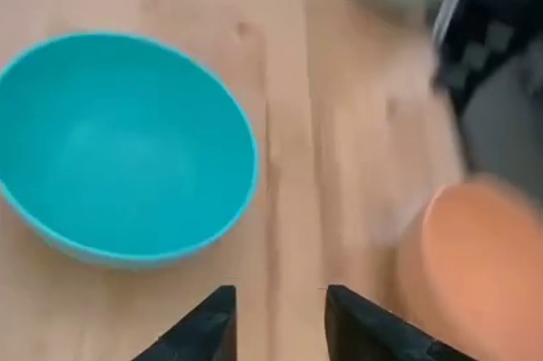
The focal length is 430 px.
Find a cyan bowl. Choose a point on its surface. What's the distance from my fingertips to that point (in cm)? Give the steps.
Where the fingertips would meet: at (286, 310), depth ≈ 11.0 cm
Cyan bowl: at (120, 149), depth ≈ 29.0 cm
Forward = object depth - fingertip depth = 29.0 - 11.0 = 18.0 cm
Right of the fingertips ≈ -9.5 cm
Down from the fingertips ≈ -7.7 cm
Distance = √(forward² + right² + down²) = √(18.0² + (-9.5)² + (-7.7)²) = 21.8 cm
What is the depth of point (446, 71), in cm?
51.4
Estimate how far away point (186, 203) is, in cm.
27.9
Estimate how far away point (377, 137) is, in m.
0.419
